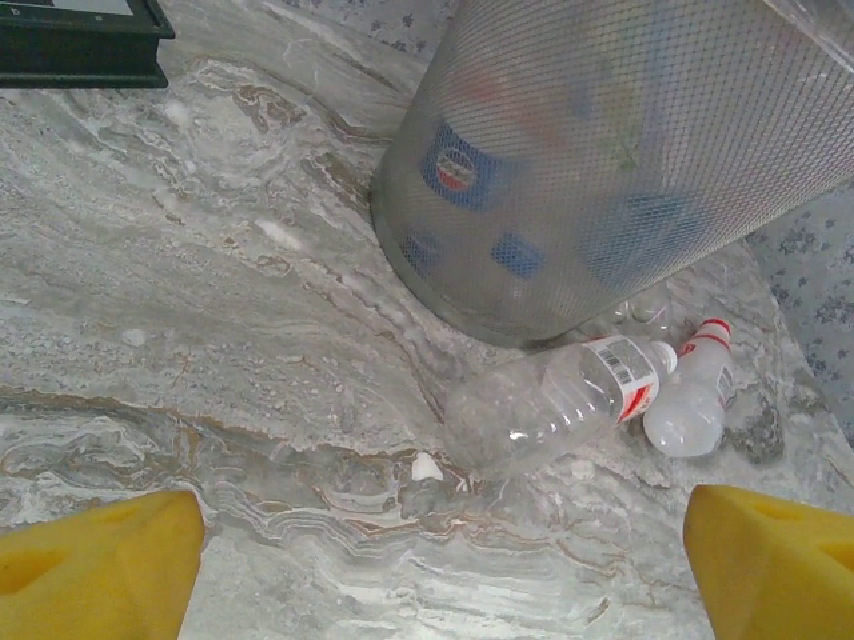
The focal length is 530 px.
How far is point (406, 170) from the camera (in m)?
0.363
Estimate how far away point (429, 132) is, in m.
0.337
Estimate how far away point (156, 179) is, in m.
0.322
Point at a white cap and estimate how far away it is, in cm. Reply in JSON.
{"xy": [669, 354], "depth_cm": 43.4}
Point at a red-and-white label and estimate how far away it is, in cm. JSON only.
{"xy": [633, 370], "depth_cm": 36.6}
